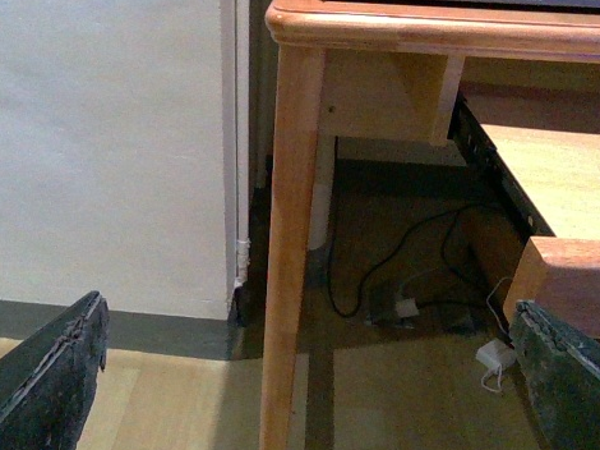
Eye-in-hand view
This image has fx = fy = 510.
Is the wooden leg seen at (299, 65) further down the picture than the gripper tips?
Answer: No.
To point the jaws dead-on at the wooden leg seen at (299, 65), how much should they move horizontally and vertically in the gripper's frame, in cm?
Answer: 2.1 centimetres right, then 3.7 centimetres down.
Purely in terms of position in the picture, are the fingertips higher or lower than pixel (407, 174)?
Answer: Lower.
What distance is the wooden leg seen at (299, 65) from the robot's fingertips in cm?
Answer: 33.8 centimetres.
